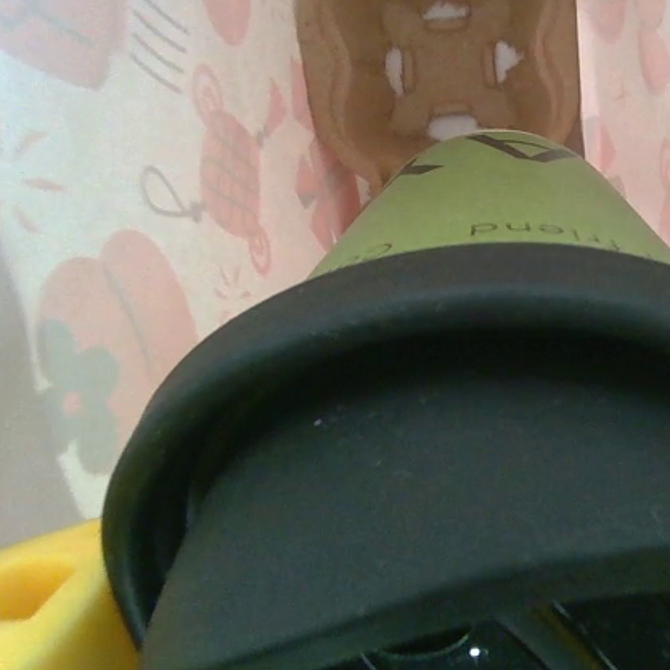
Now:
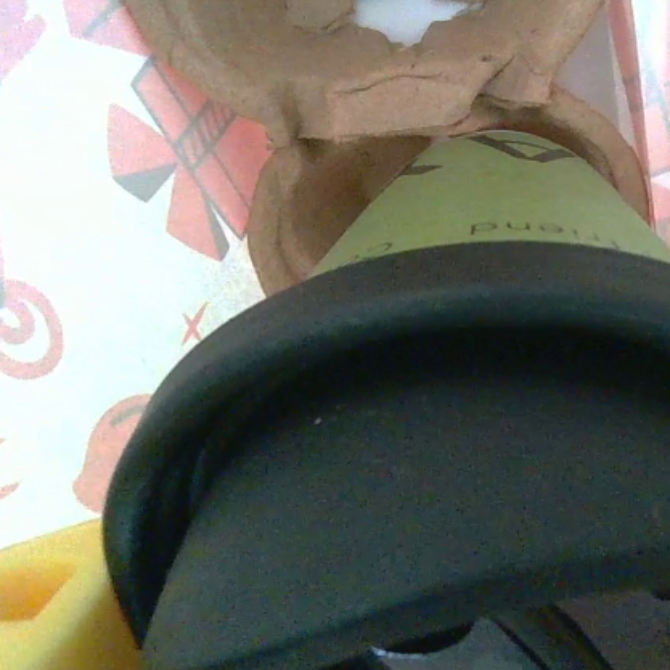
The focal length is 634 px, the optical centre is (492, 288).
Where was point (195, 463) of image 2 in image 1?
on the gripper
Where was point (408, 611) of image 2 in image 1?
on the gripper
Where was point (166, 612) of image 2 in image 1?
on the gripper
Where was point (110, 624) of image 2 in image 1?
on the gripper
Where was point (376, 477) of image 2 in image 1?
on the gripper
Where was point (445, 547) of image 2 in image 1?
on the gripper
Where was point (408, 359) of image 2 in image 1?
on the gripper
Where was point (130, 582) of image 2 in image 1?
on the gripper
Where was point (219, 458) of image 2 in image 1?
on the gripper
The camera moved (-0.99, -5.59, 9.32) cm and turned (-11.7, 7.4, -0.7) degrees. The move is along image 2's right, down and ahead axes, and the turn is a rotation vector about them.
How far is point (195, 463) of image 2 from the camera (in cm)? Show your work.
In image 1: it moves with the camera, so can't triangulate
Depth ≈ 6.8 cm
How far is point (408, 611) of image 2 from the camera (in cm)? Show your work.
In image 1: it moves with the camera, so can't triangulate
Depth ≈ 4.7 cm
